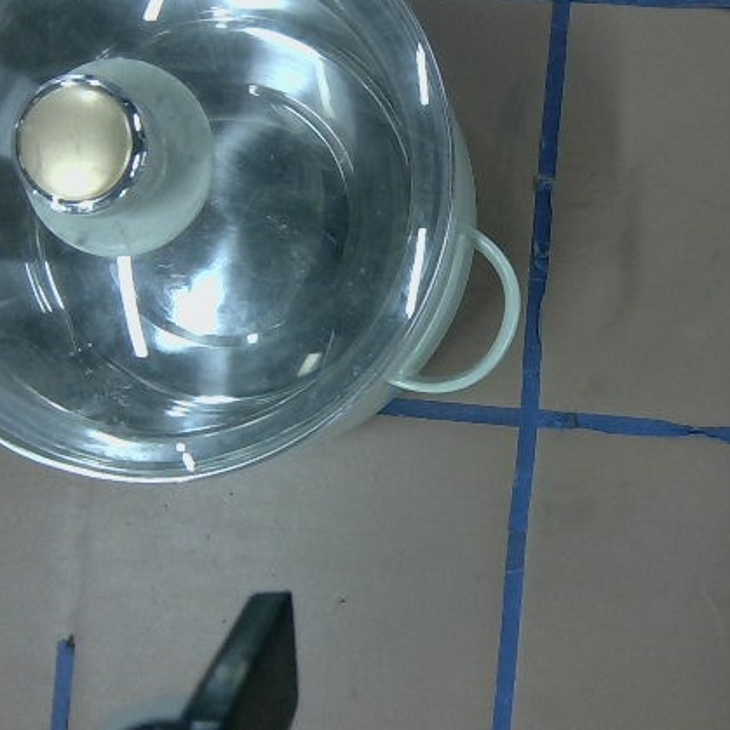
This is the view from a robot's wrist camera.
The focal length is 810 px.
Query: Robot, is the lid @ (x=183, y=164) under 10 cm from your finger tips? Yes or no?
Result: no
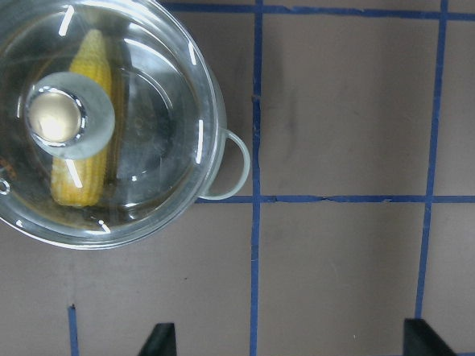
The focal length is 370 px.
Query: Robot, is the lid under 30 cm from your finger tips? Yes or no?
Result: yes
